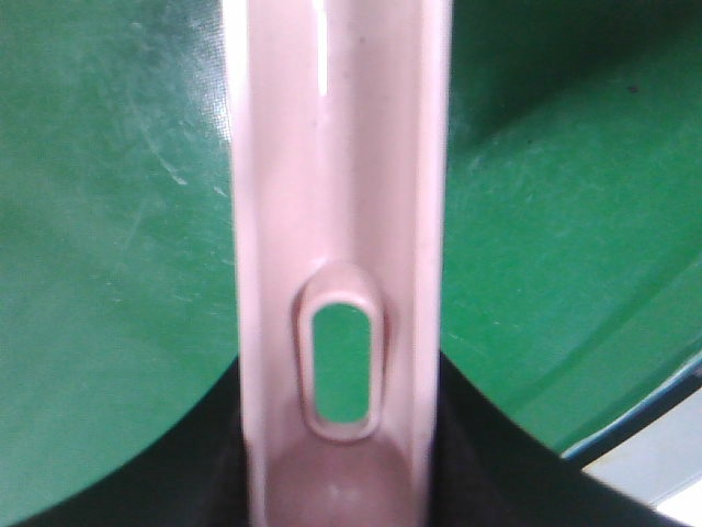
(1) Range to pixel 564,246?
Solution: It's 193mm away.
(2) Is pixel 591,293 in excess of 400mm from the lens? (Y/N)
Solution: N.
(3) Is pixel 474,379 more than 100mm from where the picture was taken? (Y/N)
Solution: Y.
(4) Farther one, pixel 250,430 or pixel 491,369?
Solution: That would be pixel 491,369.
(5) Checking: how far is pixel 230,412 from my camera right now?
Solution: 85mm or so.
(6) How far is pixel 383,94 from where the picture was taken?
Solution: Around 104mm.
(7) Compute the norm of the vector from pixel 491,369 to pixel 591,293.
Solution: It's about 54mm.
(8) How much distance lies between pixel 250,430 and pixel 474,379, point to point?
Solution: Roughly 173mm in a straight line.
